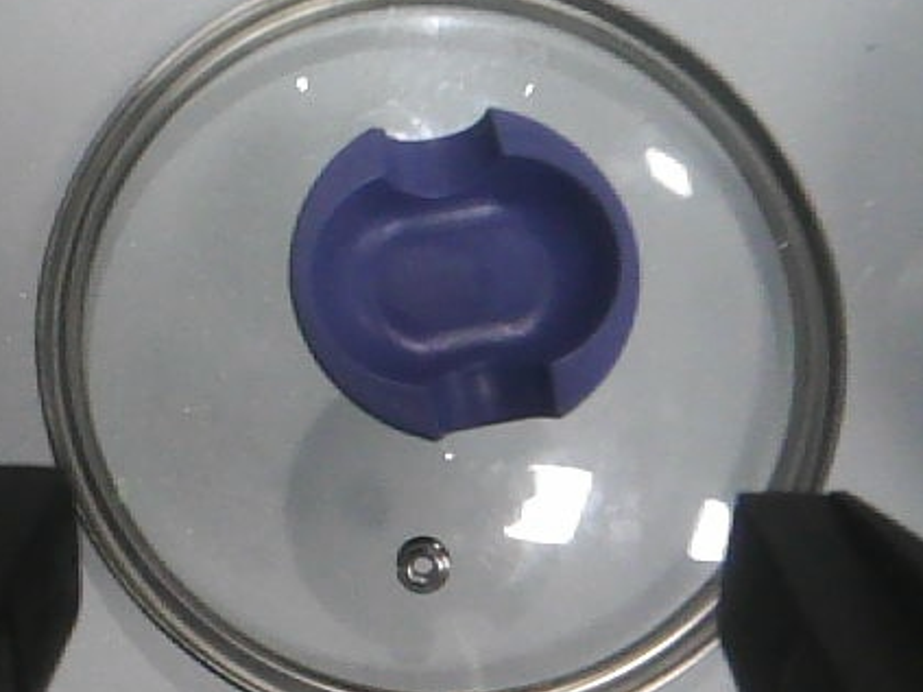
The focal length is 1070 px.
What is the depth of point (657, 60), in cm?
25.0
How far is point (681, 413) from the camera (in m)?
0.24
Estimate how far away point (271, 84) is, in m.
0.25
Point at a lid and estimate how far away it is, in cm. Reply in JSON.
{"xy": [470, 138], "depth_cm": 19.5}
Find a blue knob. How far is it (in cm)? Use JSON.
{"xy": [463, 269], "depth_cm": 19.3}
